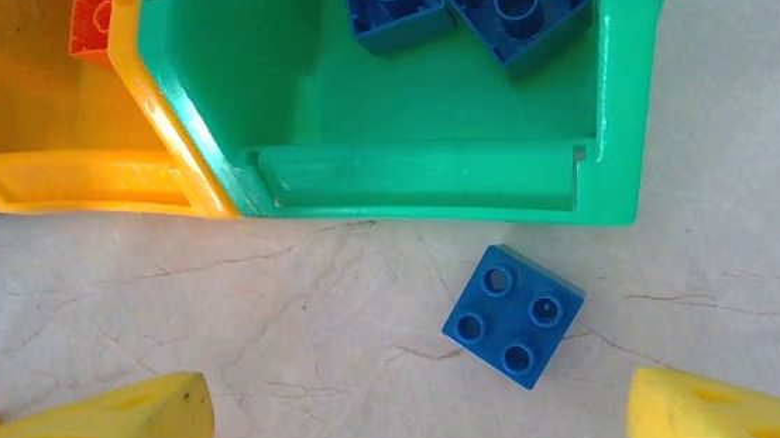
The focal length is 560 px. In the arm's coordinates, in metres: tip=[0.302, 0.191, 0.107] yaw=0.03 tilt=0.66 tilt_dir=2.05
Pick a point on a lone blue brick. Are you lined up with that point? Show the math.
Lone blue brick: pixel (514, 316)
Spot straight below the gripper: (498, 338)
Gap right in the image: about 0.004 m
Gap up in the image: about 0.007 m
Image right, in the arm's axes = (cos(yaw), sin(yaw)) = (cos(0.03), sin(0.03)) = (1.000, 0.030)
Image up, in the arm's axes = (-sin(yaw), cos(yaw)) = (-0.030, 1.000)
Move = gap right * image right + gap up * image up = 0.004 * (1.000, 0.030) + 0.007 * (-0.030, 1.000) = (0.004, 0.007) m
New position = tip + move = (0.302, 0.191) + (0.004, 0.007) = (0.306, 0.198) m
Length of the move = sqrt(0.004^2 + 0.007^2) = 0.008 m
Lined up (within 0.02 m)? 0.008 < 0.02, so yes
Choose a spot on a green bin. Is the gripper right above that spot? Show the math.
Green bin: pixel (429, 182)
Spot straight below the gripper: (498, 338)
Gap right in the image: about -0.014 m
Gap up in the image: about 0.044 m
Image right, in the arm's axes = (cos(yaw), sin(yaw)) = (cos(0.03), sin(0.03)) = (1.000, 0.030)
Image up, in the arm's axes = (-sin(yaw), cos(yaw)) = (-0.030, 1.000)
Move = gap right * image right + gap up * image up = -0.014 * (1.000, 0.030) + 0.044 * (-0.030, 1.000) = (-0.015, 0.044) m
New position = tip + move = (0.302, 0.191) + (-0.015, 0.044) = (0.287, 0.235) m
Length of the move = sqrt((-0.015)^2 + 0.044^2) = 0.046 m
Lined up (within 0.02 m)? 0.046 >= 0.02, so no
